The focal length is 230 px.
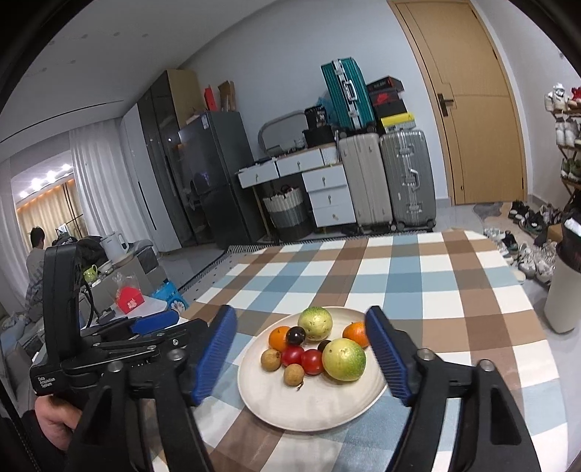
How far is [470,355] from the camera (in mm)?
182

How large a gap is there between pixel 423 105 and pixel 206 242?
2868 mm

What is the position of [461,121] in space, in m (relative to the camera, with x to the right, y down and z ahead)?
(1.538, -1.096, 1.458)

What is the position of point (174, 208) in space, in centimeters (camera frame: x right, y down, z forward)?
(-154.4, -38.8, 274.2)

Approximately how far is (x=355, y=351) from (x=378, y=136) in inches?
65.64

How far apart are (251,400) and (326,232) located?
6.076ft

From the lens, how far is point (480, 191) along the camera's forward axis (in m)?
1.623

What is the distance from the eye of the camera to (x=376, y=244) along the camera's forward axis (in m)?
0.543

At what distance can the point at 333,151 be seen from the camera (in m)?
1.694

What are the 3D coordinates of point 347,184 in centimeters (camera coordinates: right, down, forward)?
(43.8, -40.2, 171.1)

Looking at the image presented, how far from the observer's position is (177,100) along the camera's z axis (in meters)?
2.068

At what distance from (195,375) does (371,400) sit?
199mm

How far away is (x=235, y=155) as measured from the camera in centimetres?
219.1

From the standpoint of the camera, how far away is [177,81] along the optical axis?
6.687 ft

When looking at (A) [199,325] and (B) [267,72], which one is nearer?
(A) [199,325]

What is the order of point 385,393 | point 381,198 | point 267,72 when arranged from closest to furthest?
point 385,393 < point 381,198 < point 267,72

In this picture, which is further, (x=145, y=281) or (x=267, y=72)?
(x=267, y=72)

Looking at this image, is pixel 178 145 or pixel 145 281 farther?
pixel 178 145

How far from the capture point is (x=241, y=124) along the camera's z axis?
2.294 meters

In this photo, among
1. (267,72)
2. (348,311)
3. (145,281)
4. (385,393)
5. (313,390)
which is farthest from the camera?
(267,72)

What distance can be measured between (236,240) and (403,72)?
7.845 ft

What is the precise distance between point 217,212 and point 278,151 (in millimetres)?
893

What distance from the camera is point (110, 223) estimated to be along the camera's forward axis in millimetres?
2610
